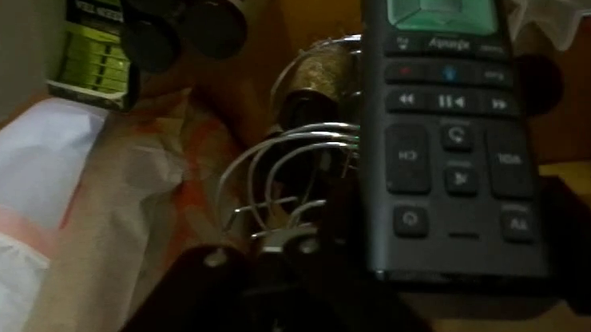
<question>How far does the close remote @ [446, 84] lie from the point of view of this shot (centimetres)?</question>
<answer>About 15.4 centimetres from the camera.</answer>
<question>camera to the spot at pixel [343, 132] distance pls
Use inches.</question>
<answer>Close to 16.1 inches.</answer>
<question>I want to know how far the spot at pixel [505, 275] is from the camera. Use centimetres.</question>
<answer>The depth is 12.8 centimetres.</answer>
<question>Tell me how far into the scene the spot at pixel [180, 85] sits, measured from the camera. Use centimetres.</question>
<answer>About 59.1 centimetres.</answer>
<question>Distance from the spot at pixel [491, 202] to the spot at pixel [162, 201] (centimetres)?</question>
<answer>Somewhere around 39.6 centimetres.</answer>
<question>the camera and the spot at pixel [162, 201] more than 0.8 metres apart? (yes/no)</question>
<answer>No.</answer>
